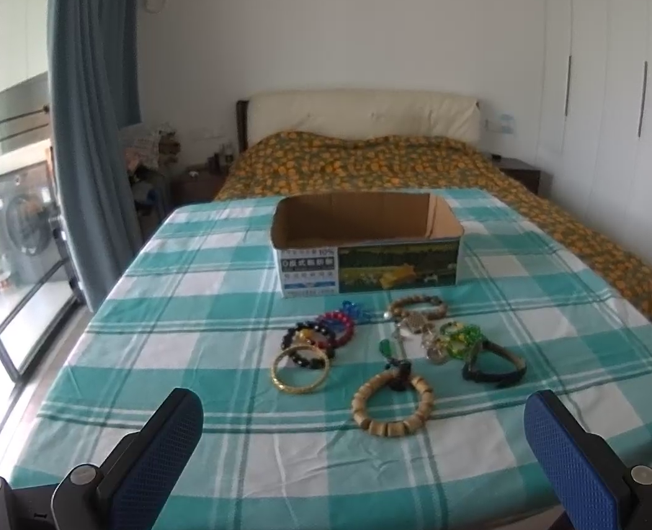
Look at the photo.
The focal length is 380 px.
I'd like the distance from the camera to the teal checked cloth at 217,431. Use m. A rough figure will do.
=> 0.35 meters.
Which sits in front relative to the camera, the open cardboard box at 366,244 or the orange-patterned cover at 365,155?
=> The open cardboard box.
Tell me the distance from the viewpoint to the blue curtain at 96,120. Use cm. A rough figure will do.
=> 166 centimeters.
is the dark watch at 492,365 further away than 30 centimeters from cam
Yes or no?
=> Yes.
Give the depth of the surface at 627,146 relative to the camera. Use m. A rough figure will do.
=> 1.75 meters.
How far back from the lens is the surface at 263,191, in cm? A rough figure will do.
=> 207 centimeters.
